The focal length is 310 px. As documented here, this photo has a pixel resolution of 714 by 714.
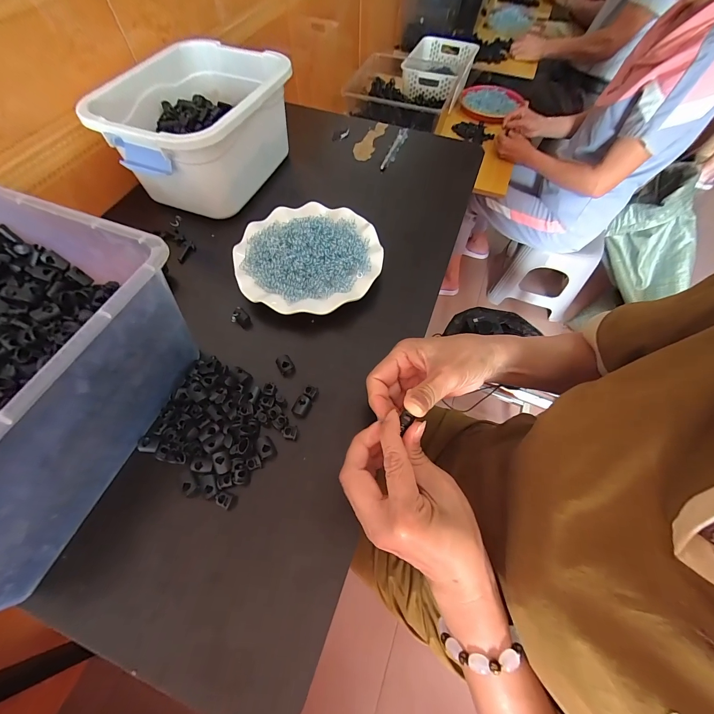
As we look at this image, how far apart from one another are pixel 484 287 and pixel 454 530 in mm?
1269

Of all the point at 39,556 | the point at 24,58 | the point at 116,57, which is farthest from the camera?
the point at 116,57

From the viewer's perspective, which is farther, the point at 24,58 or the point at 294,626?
the point at 24,58

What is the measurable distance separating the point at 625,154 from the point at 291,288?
2.708 ft

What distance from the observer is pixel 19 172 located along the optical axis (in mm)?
363

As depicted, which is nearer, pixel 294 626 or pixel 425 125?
pixel 294 626

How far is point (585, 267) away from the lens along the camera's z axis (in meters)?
1.040

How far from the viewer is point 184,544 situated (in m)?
0.267

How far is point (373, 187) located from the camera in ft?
1.831

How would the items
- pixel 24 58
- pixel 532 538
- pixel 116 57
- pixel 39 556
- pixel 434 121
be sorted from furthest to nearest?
pixel 434 121 → pixel 116 57 → pixel 24 58 → pixel 39 556 → pixel 532 538

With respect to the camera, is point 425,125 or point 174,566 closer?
point 174,566

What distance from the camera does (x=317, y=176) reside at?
1.852ft

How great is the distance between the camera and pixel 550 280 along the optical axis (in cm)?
110.3

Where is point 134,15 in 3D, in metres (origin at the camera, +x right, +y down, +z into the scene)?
(-0.304, -0.467, 0.429)

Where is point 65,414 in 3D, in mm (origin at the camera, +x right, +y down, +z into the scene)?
(-204, 40, 219)

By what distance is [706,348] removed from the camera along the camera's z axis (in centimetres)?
20.3

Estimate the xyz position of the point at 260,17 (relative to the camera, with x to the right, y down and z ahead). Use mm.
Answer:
(-220, -778, 721)

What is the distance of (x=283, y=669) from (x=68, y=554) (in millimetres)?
200

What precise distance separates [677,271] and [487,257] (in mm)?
603

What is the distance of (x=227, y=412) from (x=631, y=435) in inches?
12.89

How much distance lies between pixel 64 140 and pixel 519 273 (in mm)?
1205

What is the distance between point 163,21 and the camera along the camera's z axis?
46.1cm

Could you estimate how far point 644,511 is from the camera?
0.601 feet
